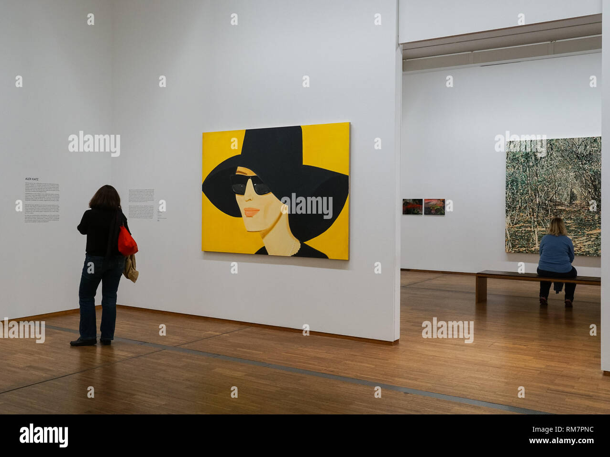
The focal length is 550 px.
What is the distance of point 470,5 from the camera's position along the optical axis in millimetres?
6174

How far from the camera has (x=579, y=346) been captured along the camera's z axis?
6451 millimetres

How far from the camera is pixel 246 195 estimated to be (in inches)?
301

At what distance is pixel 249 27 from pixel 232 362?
4.59 meters

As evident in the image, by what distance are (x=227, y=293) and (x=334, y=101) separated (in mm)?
3079

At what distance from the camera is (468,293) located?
10.5 meters

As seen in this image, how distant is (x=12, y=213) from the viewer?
7.58m

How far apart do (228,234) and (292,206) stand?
111 cm

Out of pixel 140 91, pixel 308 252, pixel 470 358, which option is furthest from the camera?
pixel 140 91

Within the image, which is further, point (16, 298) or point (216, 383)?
point (16, 298)

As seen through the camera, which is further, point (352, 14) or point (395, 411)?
point (352, 14)

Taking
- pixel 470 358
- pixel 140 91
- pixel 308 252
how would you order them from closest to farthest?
pixel 470 358 → pixel 308 252 → pixel 140 91

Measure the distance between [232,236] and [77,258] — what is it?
2.63 meters

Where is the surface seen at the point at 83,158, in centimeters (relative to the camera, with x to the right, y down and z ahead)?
(-344, -108, 853)

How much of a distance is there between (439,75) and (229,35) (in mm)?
7401

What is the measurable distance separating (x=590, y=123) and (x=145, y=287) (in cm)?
978

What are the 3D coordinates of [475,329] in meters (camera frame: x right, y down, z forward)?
(2.31, 1.36, 7.44)

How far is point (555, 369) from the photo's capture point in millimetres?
5473

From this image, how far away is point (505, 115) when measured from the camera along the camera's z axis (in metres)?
12.7

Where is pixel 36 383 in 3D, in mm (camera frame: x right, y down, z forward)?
(-2395, 1386, 4918)

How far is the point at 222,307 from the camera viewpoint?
7890 mm

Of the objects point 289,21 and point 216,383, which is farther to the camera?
point 289,21

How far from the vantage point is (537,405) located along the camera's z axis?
14.5 ft
